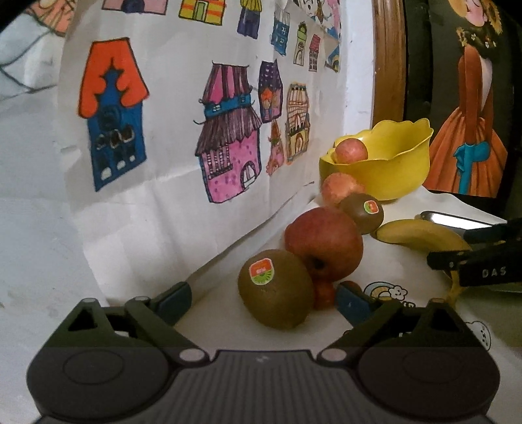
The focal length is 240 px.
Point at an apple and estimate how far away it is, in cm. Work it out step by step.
Pixel: (323, 236)
Opposite edges: (302, 214), (352, 272)
Size in pixels = sqrt((352 - 302)^2 + (272 - 214)^2) = 77 px
Actual size ≈ 6.9 cm
Distance from the camera = focal length * actual size / size in pixels = 240 * 6.9 / 77 = 21.5 cm
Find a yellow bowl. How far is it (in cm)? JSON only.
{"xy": [395, 168], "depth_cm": 31.8}
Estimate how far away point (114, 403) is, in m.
0.035
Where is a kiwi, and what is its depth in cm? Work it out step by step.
Pixel: (274, 281)
Opposite edges: (258, 253), (295, 326)
Size in pixels = sqrt((295 - 258)^2 + (326 - 253)^2) = 82 px
Actual size ≈ 6.2 cm
Distance from the camera = focal length * actual size / size in pixels = 240 * 6.2 / 82 = 18.1 cm
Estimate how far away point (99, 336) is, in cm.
6.0
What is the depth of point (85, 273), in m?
0.106
